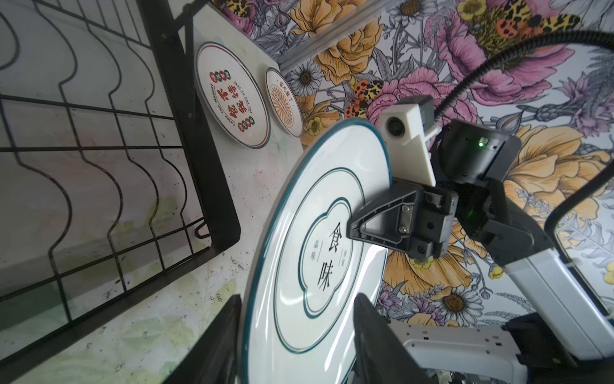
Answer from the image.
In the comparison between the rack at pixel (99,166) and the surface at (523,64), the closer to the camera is the rack at pixel (99,166).
